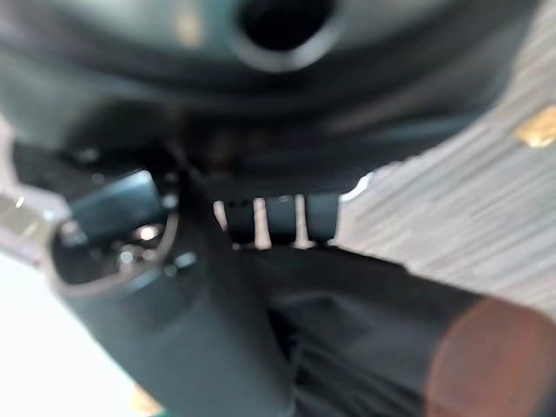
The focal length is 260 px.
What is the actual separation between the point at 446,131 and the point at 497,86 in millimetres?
14

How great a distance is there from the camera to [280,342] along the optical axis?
0.09m

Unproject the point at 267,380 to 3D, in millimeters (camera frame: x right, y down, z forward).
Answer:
(-3, 48, 76)

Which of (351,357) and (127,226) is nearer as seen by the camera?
(127,226)

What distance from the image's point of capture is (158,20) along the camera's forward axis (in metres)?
0.04

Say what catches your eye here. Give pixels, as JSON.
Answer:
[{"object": "black garment", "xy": [365, 347]}]

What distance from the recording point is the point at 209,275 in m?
0.06

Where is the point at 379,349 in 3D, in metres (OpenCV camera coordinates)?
(0.031, 0.040, 0.080)

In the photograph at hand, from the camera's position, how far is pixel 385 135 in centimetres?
6.6

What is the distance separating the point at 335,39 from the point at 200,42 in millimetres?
23

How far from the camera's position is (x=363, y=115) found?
0.198ft

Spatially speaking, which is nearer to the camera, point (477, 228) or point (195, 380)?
point (195, 380)

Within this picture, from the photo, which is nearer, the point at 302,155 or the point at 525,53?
the point at 302,155

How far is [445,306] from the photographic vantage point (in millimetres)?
83

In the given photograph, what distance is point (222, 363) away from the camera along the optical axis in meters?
0.07

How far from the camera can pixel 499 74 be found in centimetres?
5.9

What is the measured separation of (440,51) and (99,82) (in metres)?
0.06

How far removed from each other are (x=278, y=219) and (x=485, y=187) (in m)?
0.87
